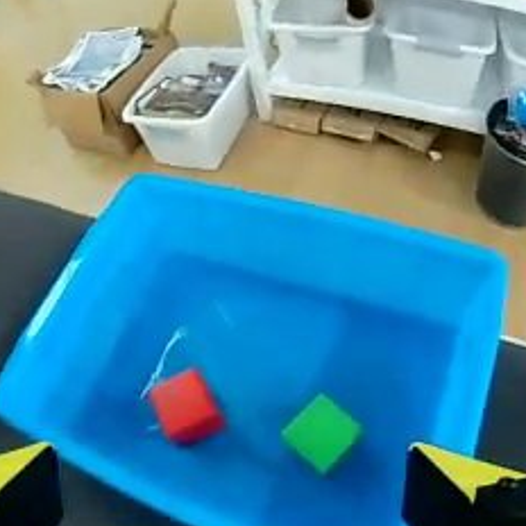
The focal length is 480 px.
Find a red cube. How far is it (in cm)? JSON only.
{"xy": [184, 406], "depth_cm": 24.3}
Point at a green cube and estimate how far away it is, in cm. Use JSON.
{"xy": [320, 434], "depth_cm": 23.0}
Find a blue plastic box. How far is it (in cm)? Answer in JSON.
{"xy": [291, 300], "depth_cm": 30.0}
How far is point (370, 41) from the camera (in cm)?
123.0
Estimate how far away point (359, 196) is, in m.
1.288
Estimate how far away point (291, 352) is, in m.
0.283
